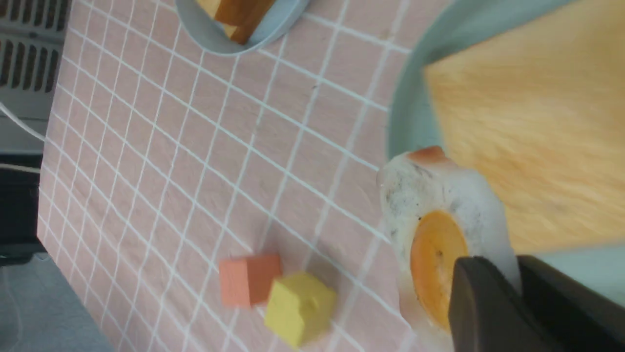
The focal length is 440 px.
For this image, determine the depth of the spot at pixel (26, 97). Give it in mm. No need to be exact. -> 678 millimeters
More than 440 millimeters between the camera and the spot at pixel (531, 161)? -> No
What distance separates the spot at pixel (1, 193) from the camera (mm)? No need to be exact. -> 1269 millimeters
